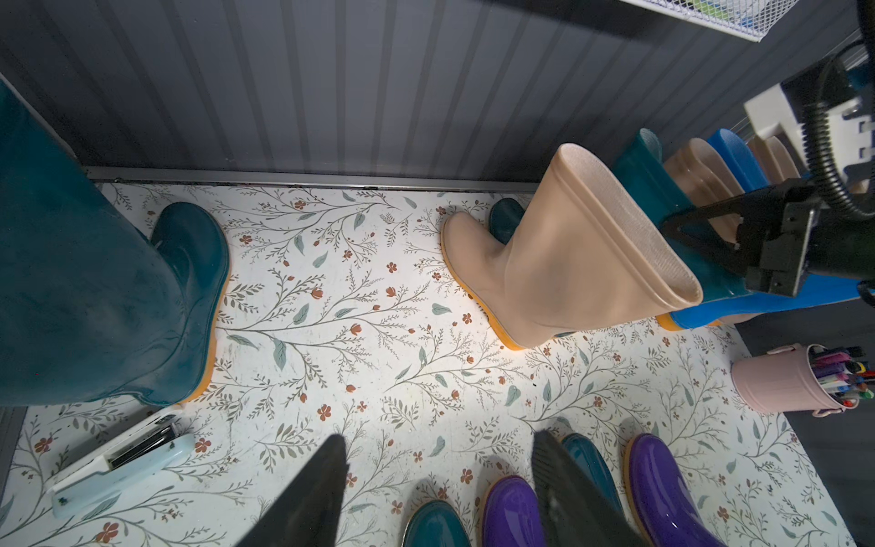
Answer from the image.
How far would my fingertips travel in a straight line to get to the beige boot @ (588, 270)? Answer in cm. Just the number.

26.5

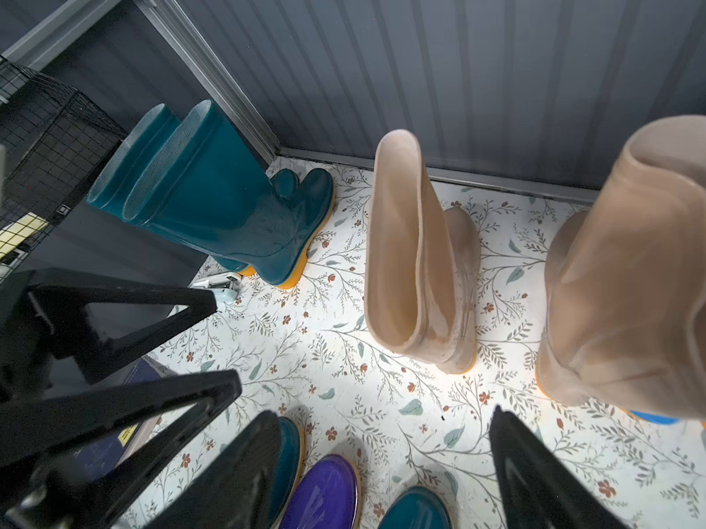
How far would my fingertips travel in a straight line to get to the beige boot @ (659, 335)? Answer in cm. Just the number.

14.7

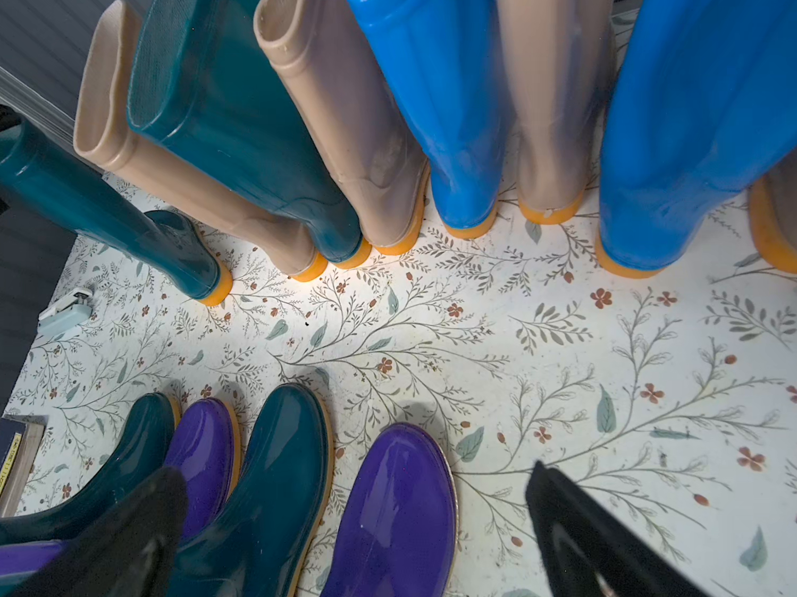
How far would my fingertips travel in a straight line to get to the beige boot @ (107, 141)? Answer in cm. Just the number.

24.3

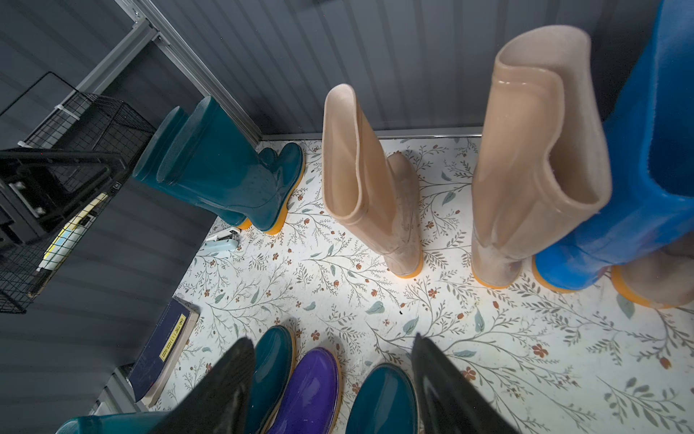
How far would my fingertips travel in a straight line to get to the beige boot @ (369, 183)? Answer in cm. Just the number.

14.8

